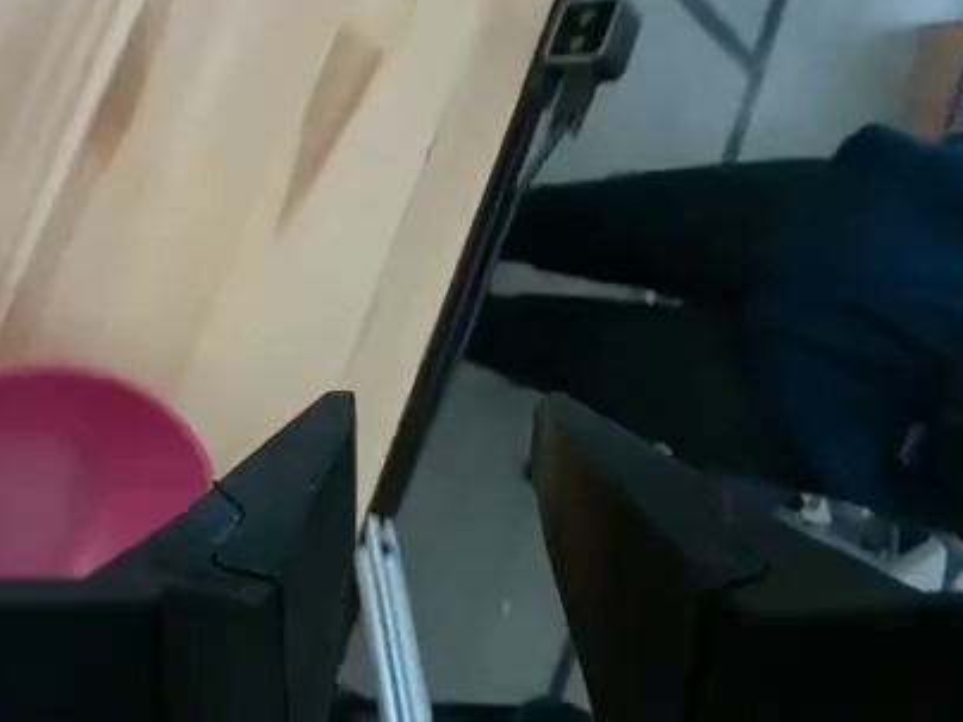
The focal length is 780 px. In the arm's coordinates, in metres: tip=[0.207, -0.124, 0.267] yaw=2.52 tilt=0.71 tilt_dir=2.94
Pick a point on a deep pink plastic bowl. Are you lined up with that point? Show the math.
Deep pink plastic bowl: at (27, 472)
Where the gripper would land if lowered vertically: (9, 305)
Offset right in the picture ≈ 0.002 m
Offset up in the picture ≈ -0.072 m
Picture right, in the arm's axes = (cos(yaw), sin(yaw)) = (cos(2.52), sin(2.52)) = (-0.813, 0.582)
Picture up, in the arm's axes = (-sin(yaw), cos(yaw)) = (-0.582, -0.813)
Move = offset right * picture right + offset up * picture up = 0.002 * (-0.813, 0.582) + (-0.072) * (-0.582, -0.813) = (0.040, 0.060) m
Target = tip + move = (0.207, -0.124) + (0.040, 0.060) = (0.247, -0.064) m
Distance to move = sqrt(0.040^2 + 0.060^2) = 0.072 m
Lined up (within 0.02 m)? 0.072 >= 0.02, so no
